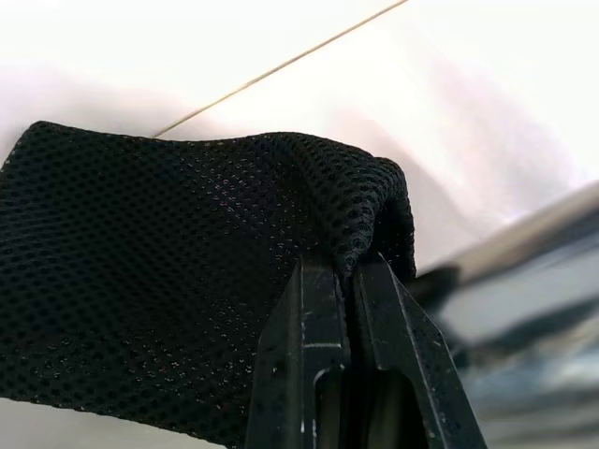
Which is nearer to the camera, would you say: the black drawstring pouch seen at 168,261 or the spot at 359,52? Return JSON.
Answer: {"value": "black drawstring pouch seen at 168,261"}
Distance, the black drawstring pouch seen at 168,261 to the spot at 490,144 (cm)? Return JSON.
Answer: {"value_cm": 20.2}
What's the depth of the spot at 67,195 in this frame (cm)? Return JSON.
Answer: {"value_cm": 13.2}
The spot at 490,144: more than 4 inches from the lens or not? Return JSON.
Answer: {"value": true}
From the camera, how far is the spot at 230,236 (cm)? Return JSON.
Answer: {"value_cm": 12.1}
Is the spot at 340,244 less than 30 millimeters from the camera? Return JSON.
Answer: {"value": false}
